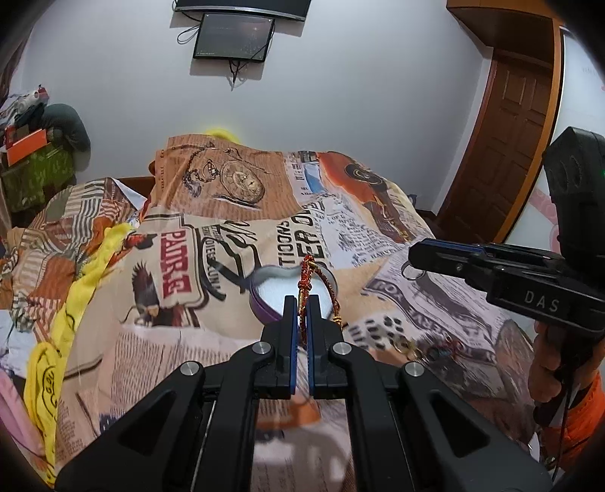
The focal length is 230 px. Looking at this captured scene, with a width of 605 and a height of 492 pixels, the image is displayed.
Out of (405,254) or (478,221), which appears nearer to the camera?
(405,254)

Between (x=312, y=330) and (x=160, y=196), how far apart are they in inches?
18.59

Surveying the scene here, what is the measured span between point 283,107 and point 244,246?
1.212 m

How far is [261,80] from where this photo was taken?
1075 mm

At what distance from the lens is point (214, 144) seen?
594mm

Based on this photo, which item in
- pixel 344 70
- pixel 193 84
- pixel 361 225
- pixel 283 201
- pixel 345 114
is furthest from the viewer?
pixel 345 114

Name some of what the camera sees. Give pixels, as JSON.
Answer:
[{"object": "cord bracelet", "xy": [306, 280]}]

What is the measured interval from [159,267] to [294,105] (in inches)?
51.86

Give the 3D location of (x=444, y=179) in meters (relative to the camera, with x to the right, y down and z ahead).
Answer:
(1.405, -0.643, 1.941)

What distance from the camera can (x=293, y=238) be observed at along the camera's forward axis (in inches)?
14.33

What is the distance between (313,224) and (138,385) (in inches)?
14.20

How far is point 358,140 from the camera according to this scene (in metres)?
1.492

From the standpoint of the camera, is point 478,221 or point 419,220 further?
point 478,221

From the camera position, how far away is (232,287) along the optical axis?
10.73 inches

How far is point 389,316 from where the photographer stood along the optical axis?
0.240 metres

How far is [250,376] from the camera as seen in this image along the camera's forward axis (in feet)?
0.213

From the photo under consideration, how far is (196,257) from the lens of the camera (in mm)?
274

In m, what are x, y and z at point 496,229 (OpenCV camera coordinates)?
(1.564, -0.116, 1.394)
